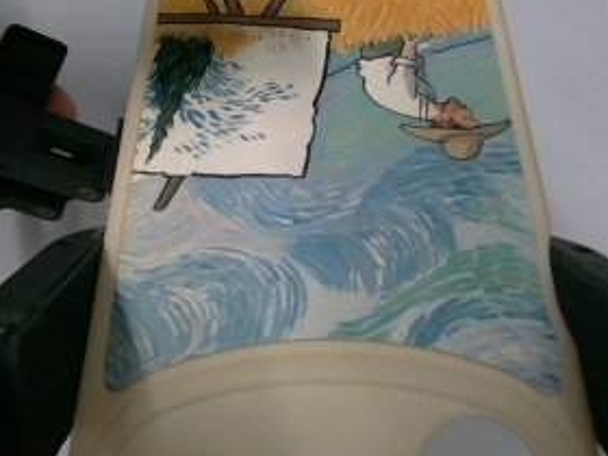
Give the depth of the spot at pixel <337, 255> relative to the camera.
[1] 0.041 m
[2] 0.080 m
2
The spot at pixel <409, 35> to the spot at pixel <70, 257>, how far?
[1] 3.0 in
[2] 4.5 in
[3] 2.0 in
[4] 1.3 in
1
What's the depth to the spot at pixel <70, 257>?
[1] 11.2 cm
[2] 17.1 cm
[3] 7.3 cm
3
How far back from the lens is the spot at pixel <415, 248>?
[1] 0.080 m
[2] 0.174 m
1
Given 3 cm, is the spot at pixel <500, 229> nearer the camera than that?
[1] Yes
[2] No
2
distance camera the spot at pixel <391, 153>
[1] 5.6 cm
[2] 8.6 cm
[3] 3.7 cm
2
